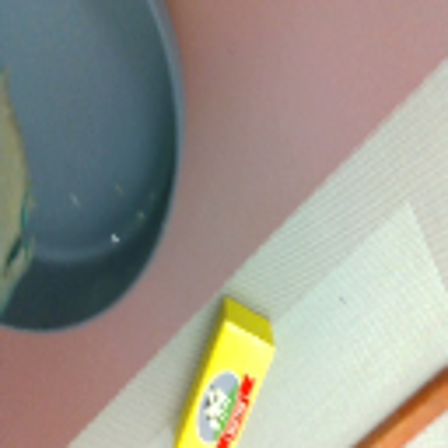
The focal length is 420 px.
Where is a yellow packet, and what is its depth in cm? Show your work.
Pixel: (239, 358)
Opposite edges: (202, 372), (257, 393)
Size in the image = √((257 - 202)² + (393 - 372)²) = 59 px
True size ≈ 3.5 cm
Distance = focal length × true size / size in the image = 420 × 3.5 / 59 = 24.9 cm
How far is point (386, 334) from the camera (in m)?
0.27
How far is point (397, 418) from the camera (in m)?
0.27
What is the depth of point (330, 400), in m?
0.28
